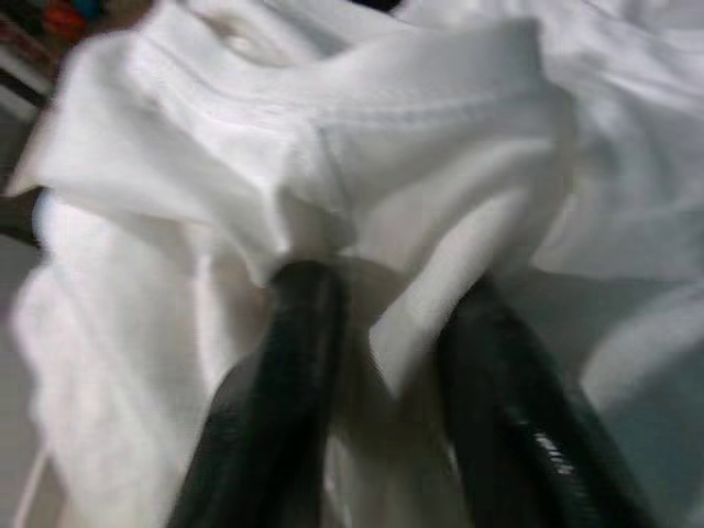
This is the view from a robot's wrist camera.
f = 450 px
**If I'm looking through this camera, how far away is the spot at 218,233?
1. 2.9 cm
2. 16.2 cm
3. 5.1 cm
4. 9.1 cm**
4

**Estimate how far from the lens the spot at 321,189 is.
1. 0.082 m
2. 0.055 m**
1

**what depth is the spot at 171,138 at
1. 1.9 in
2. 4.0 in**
2

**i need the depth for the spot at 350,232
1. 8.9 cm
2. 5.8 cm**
1

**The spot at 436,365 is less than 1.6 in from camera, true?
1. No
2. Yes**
1

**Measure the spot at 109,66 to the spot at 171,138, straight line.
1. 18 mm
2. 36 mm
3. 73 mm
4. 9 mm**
2

